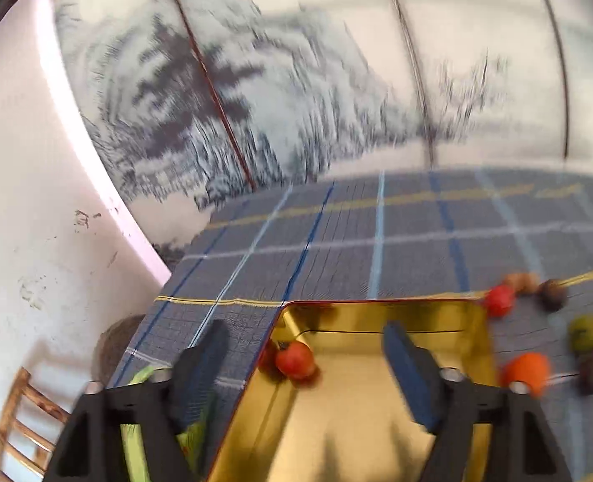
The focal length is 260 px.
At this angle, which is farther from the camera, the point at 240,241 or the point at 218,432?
the point at 240,241

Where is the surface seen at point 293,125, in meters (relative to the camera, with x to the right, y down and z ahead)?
(-0.008, -0.289, 0.598)

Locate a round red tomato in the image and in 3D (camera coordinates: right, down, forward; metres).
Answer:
[295,359], at (-0.002, 0.100, 0.201)

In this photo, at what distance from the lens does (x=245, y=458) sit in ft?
0.48

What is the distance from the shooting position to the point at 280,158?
65.5cm

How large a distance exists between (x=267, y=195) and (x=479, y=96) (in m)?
0.61

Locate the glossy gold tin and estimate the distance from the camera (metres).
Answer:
(390, 411), 0.161 metres

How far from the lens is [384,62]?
1.565 ft

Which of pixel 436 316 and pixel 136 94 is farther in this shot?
pixel 136 94

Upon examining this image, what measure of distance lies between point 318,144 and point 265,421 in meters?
0.60

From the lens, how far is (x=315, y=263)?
0.34 meters

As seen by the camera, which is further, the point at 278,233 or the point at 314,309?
the point at 278,233

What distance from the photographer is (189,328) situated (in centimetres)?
31.3

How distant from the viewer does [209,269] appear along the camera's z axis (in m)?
0.42

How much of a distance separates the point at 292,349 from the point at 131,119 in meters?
0.78

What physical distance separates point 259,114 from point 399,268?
0.51 m

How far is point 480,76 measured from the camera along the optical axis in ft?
1.38

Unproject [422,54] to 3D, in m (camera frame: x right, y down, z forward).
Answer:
(0.294, -0.456, 0.442)

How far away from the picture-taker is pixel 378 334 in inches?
8.81
